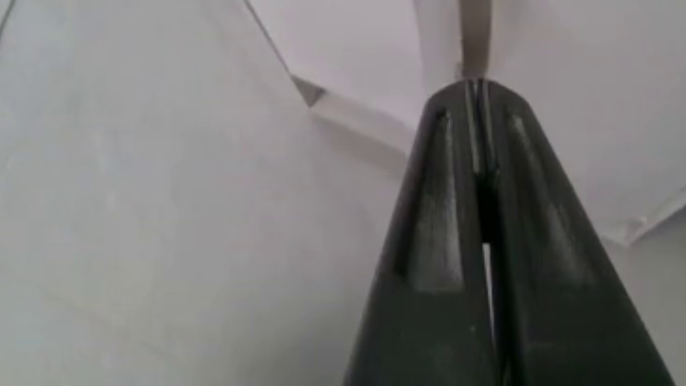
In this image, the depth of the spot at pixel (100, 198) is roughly 1.158 m.
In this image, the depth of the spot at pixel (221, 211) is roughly 1.092 m.
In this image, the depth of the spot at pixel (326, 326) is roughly 1.016 m.
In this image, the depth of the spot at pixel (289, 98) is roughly 1.085 m.
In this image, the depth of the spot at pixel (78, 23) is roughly 1.236 m.
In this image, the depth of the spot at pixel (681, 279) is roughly 0.868 m.
